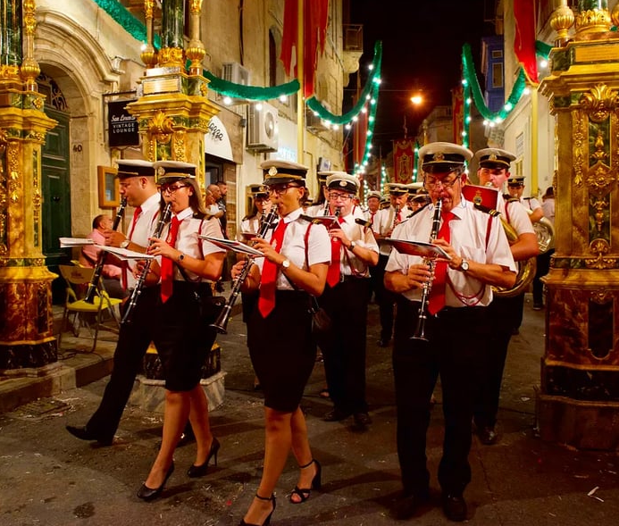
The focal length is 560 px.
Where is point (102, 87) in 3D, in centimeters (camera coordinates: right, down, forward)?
(-369, -313, 1000)

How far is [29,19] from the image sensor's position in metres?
6.21

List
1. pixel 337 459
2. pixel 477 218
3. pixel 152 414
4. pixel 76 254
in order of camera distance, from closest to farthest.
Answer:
pixel 477 218 → pixel 337 459 → pixel 152 414 → pixel 76 254

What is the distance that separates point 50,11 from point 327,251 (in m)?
7.60

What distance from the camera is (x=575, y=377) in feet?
14.9

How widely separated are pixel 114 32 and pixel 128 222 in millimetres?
3487

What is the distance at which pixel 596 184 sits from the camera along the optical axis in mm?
4451

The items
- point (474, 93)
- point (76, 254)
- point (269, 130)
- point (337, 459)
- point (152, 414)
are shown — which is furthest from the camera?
point (269, 130)

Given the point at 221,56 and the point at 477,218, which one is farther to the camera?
the point at 221,56

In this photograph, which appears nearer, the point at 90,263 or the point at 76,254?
the point at 90,263

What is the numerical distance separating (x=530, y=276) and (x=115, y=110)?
25.4 ft

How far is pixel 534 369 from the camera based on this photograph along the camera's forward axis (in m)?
7.18

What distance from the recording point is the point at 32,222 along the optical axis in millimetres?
6245

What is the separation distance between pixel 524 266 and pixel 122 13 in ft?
20.4

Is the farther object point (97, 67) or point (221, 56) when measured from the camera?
point (221, 56)

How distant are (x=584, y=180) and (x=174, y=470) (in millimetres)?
3908

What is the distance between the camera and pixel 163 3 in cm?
585

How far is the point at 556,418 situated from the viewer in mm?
4584

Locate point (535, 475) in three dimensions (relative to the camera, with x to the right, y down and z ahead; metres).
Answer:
(1.64, 1.54, 4.06)

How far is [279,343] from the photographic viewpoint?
334cm

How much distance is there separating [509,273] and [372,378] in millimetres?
3777

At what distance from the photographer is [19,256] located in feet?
20.2

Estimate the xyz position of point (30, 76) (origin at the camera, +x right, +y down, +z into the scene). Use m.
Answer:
(-3.07, -2.06, 6.19)
